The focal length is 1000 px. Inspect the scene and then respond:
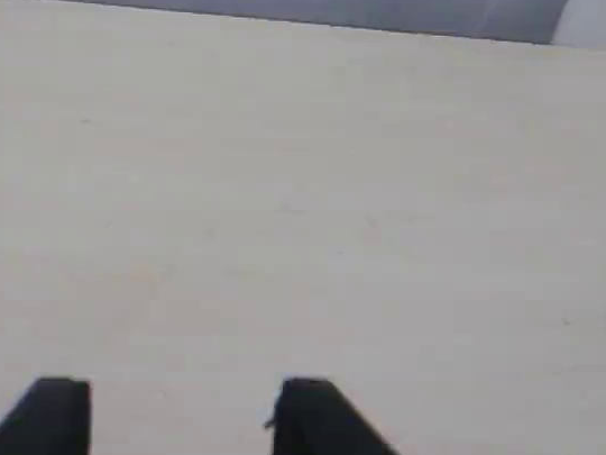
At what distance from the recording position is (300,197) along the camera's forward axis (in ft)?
1.641

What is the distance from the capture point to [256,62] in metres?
0.623

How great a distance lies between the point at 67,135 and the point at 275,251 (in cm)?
13.3

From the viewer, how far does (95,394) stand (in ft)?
1.183

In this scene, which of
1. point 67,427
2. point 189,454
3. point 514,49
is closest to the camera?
point 67,427

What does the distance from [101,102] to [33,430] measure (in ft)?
1.527

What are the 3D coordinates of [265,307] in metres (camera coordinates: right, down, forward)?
(-0.016, 0.033, 0.423)

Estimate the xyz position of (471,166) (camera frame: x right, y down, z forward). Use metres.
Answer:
(0.089, -0.033, 0.557)

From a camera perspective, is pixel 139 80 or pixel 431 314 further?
pixel 139 80

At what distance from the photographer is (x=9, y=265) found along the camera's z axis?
411 mm

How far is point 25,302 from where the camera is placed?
39.5 centimetres

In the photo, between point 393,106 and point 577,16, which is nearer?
point 393,106

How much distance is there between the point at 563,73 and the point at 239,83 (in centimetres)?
22.5

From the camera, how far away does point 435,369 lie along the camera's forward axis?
41.1 cm

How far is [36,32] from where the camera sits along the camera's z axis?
60.7cm

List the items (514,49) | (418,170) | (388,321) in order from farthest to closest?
(514,49)
(418,170)
(388,321)

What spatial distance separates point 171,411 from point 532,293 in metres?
0.186

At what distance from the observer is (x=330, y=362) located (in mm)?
403

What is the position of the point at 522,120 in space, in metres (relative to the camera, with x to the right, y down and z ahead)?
(0.128, -0.063, 0.616)

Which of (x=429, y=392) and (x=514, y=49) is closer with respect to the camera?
(x=429, y=392)

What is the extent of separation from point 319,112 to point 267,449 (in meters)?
0.267

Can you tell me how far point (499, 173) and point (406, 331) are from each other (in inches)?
6.27

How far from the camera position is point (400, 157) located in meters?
0.550
